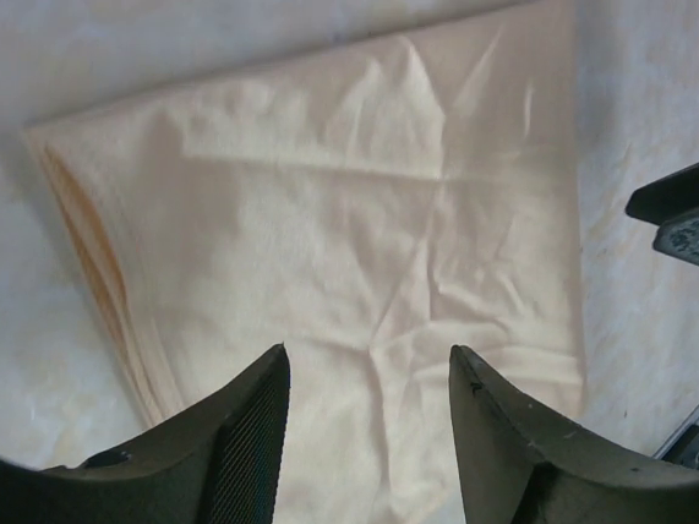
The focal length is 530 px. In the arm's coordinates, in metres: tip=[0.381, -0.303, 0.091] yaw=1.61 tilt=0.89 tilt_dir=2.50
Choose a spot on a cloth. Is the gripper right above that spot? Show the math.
Cloth: at (320, 200)
Going straight down, the gripper lands at: (258, 309)
Gap right in the image ≈ 0.027 m
Gap up in the image ≈ 0.041 m
Image right, in the arm's axes = (cos(yaw), sin(yaw)) = (cos(1.61), sin(1.61)) = (-0.039, 0.999)
Image up, in the arm's axes = (-sin(yaw), cos(yaw)) = (-0.999, -0.039)
Move = gap right × image right + gap up × image up = 0.027 × (-0.039, 0.999) + 0.041 × (-0.999, -0.039) = (-0.042, 0.025) m
New position = tip + move = (0.381, -0.303) + (-0.042, 0.025) = (0.339, -0.278) m
Length of the move = √((-0.042)² + 0.025²) = 0.049 m
Lined up (within 0.02 m)? 0.049 ≥ 0.02, so no
